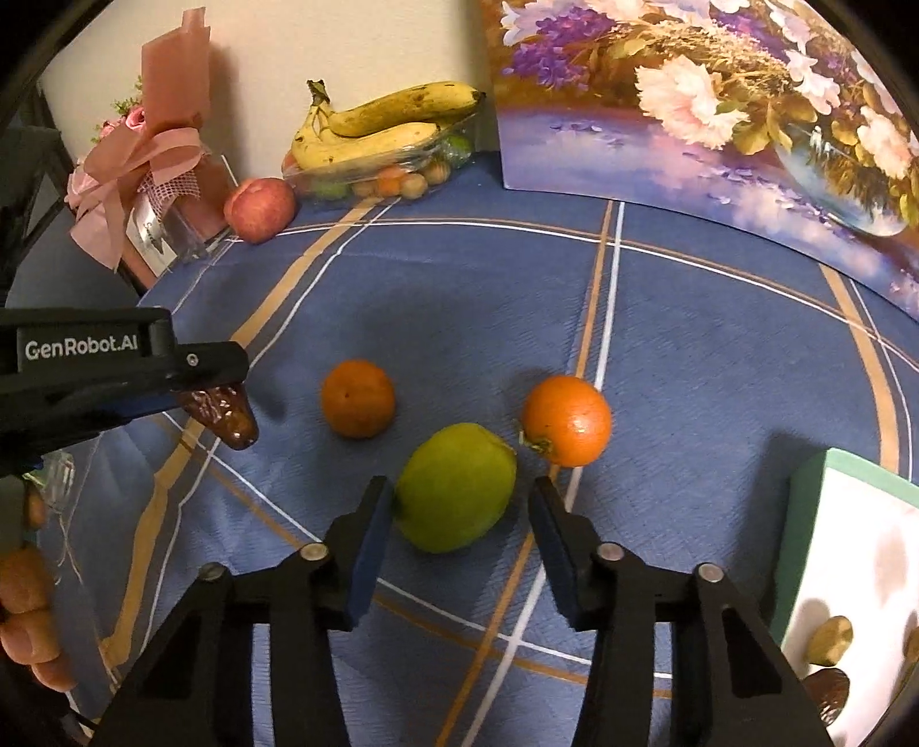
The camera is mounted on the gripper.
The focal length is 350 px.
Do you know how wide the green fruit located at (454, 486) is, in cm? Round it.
4
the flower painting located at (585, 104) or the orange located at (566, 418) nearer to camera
orange
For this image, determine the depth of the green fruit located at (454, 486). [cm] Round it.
11
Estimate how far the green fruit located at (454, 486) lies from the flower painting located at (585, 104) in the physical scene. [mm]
271
